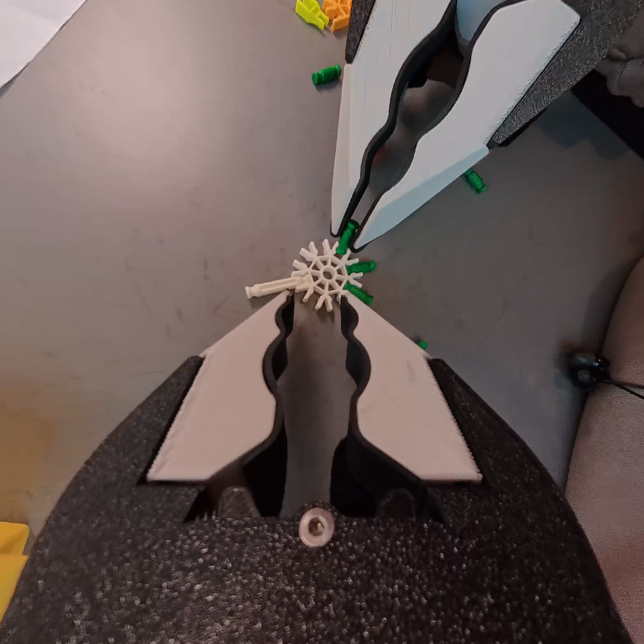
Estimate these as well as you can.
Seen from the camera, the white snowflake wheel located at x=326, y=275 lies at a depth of 16.7 cm.
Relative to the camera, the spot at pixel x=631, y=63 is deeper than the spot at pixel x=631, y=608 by 4.5 cm.
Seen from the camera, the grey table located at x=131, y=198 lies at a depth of 15.4 cm.
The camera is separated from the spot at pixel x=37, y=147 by 14.8 cm.
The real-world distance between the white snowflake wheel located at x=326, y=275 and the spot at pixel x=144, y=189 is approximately 10.0 cm.
